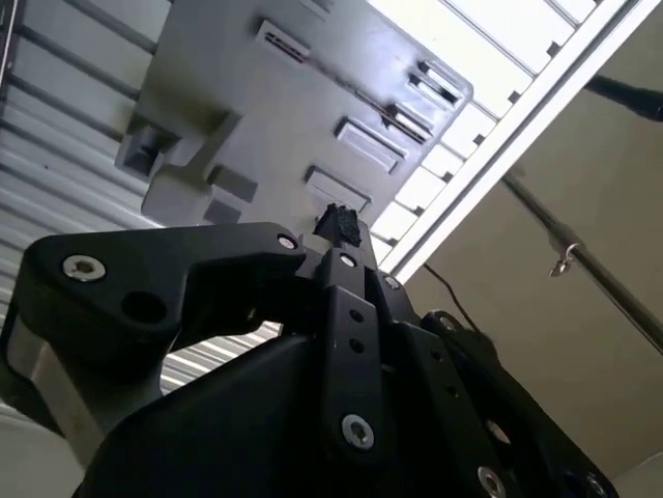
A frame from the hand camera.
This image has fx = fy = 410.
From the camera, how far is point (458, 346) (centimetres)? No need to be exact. ~10cm
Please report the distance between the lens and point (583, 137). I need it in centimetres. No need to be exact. ~114cm
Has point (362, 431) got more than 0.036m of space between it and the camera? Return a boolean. true
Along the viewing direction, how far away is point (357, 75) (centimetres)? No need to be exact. ~30cm
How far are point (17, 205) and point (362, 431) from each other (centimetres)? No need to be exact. ~42cm
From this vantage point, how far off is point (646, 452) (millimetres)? ~2048mm
